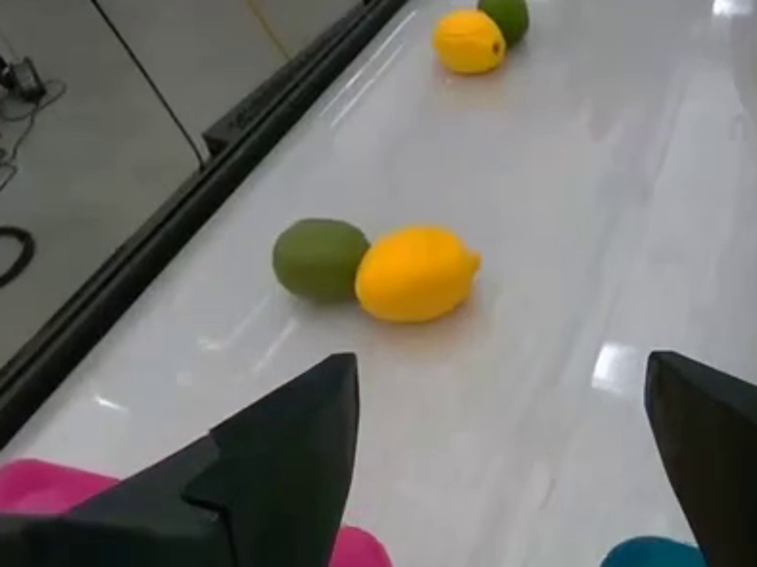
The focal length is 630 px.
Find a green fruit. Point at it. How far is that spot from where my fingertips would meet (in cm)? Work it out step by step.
Where the fingertips would meet: pixel (501, 390), depth ≈ 11.0 cm
Green fruit: pixel (319, 248), depth ≈ 36.2 cm
Ahead = object depth − fingertip depth = 36.2 − 11.0 = 25.2 cm
Right of the fingertips ≈ -8.2 cm
Down from the fingertips ≈ -3.8 cm
Distance = √(ahead² + right² + down²) = √(25.2² + (-8.2)² + (-3.8)²) = 26.8 cm
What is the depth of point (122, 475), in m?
0.328
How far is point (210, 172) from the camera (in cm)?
47.0
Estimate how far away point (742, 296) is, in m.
0.342
